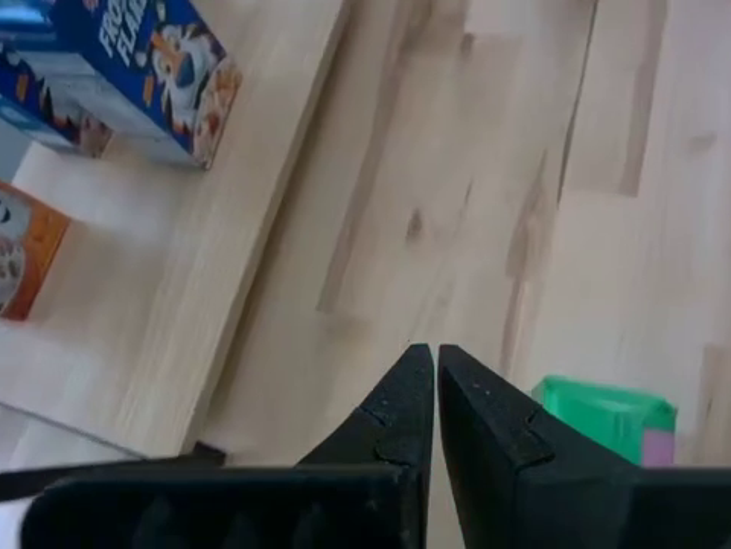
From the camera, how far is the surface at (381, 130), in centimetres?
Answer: 34.0 cm
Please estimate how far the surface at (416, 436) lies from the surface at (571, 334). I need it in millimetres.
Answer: 232 mm
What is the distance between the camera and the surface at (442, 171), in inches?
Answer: 12.6 in
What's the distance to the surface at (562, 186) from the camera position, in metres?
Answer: 0.297 m
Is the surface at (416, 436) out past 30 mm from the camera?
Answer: yes
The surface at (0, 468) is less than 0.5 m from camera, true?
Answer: yes
